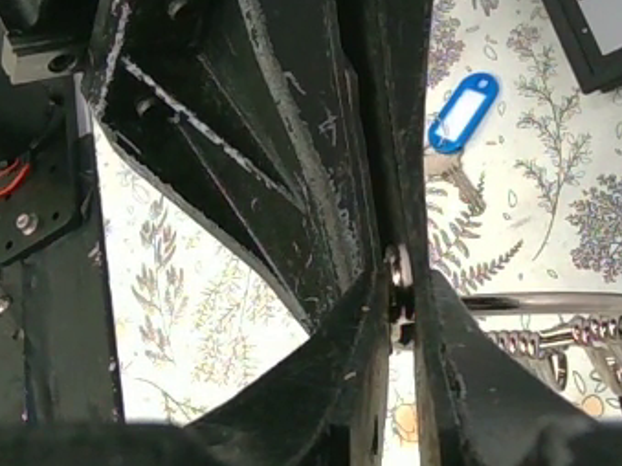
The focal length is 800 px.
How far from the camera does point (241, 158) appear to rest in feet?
0.552

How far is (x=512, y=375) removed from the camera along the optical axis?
0.092m

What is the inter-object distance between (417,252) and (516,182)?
0.753 ft

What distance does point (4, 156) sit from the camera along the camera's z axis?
56.3cm

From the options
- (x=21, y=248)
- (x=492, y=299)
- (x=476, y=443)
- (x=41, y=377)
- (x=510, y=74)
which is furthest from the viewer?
(x=21, y=248)

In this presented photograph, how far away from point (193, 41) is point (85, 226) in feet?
1.234

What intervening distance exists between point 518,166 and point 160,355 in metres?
0.219

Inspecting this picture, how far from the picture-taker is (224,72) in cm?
16.4

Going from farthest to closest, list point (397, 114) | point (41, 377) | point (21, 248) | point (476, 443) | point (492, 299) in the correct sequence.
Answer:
point (21, 248) > point (41, 377) > point (492, 299) > point (397, 114) > point (476, 443)

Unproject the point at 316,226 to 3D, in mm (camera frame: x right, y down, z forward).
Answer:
(2, -1, 158)

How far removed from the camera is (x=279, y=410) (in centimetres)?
8.4

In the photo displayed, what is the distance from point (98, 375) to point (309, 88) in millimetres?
362

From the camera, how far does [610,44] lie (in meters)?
0.350

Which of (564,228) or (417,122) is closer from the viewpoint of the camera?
(417,122)

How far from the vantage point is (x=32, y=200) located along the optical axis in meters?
0.546

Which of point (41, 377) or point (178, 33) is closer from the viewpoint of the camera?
point (178, 33)

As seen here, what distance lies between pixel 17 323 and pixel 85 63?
373mm

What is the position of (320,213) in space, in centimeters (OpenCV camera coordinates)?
(0.2, -0.4, 15.5)

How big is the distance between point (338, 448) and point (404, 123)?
86mm

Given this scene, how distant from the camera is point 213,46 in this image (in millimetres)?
163

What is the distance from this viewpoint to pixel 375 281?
0.140 m

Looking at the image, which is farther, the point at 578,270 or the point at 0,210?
the point at 0,210

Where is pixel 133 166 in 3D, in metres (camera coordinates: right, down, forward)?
(-0.038, -0.015, 0.179)
